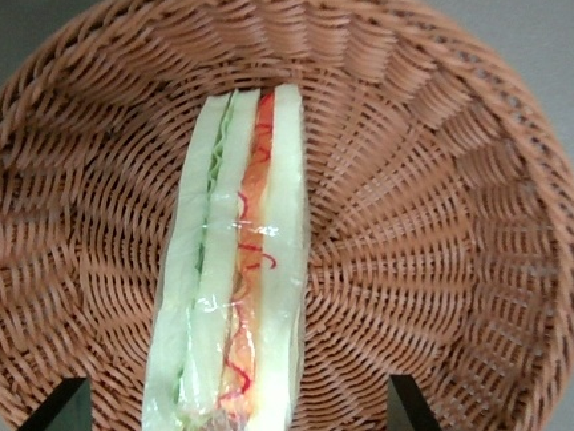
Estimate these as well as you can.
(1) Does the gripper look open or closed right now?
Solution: Open
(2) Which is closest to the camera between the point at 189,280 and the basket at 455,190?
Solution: the point at 189,280
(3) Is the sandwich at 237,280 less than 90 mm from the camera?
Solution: no
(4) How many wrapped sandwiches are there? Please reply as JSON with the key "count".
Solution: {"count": 1}
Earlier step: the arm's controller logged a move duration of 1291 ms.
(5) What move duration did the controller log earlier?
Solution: 1291 ms
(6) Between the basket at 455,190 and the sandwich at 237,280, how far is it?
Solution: 131 mm
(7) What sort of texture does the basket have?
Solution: It has a woven, wicker-like texture.
